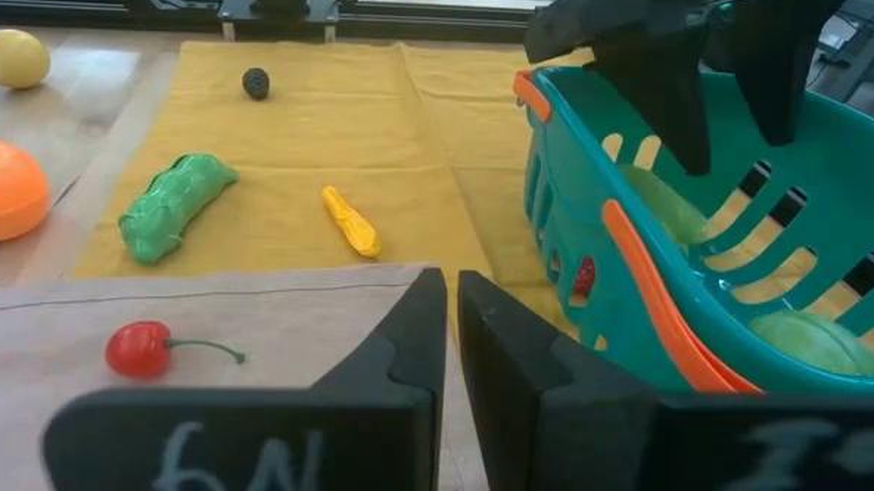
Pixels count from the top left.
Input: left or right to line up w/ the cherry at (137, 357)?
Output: left
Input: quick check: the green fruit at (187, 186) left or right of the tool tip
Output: left
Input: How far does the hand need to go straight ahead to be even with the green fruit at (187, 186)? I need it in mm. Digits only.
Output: 169
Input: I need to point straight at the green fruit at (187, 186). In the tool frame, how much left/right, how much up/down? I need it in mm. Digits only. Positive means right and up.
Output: [-135, -22]
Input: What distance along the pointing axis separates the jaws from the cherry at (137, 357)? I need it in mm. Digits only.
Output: 71
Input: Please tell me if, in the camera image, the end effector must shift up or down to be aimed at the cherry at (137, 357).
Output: down
